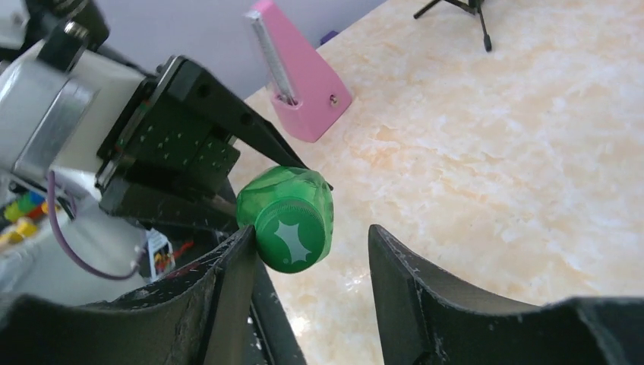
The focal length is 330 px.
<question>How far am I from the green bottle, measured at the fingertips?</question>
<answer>20 millimeters</answer>
